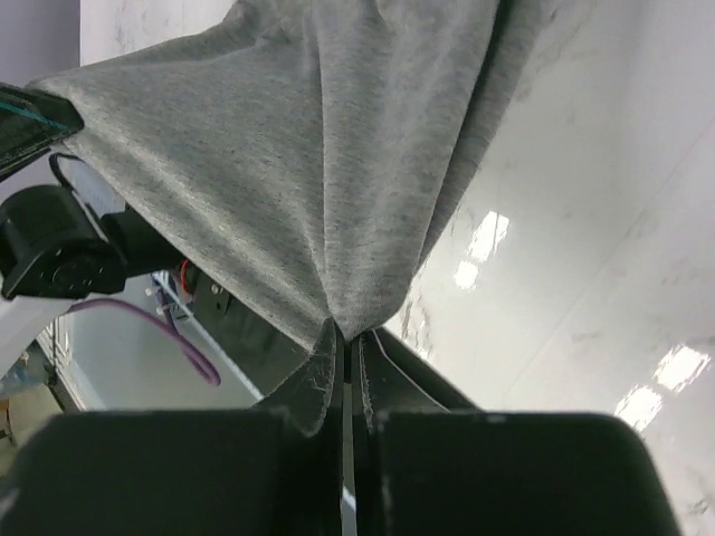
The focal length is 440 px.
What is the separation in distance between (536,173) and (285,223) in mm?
130

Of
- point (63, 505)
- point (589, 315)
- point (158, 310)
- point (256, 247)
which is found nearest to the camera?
point (63, 505)

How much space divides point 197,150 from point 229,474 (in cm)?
18.0

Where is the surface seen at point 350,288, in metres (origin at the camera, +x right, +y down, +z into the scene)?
(-0.002, 0.006, 0.137)

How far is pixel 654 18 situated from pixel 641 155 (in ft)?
0.18

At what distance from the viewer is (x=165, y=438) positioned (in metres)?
0.03

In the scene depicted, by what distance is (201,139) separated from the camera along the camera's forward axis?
0.19 m

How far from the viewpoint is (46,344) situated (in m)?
0.86

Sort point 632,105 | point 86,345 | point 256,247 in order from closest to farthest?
1. point 256,247
2. point 632,105
3. point 86,345

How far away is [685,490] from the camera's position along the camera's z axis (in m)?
0.20

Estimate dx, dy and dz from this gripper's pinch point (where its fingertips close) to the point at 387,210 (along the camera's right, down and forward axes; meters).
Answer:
(0.013, -0.041, 0.001)

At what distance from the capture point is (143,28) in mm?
416

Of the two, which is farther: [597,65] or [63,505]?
[597,65]

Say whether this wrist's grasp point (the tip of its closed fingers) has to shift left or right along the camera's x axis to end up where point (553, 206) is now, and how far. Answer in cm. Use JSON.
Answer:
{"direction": "right", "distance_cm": 10.0}

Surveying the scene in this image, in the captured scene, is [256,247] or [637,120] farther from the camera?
[637,120]

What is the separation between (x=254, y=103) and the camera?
20.8 centimetres

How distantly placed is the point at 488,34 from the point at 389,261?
0.12 meters

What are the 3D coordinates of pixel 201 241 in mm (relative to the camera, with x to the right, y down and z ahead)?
(-63, -11, 177)

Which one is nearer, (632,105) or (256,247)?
(256,247)

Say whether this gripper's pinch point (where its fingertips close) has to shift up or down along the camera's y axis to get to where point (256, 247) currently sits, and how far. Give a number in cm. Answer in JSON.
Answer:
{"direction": "up", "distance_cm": 2.9}

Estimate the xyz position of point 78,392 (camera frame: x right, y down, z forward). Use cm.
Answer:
(-50.9, 22.7, 79.6)

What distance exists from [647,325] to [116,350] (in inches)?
25.99

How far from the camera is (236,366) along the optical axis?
429 mm

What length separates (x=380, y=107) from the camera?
0.633ft

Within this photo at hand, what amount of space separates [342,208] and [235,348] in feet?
1.00

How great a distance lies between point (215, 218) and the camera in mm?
172

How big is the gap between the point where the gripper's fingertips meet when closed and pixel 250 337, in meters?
0.27
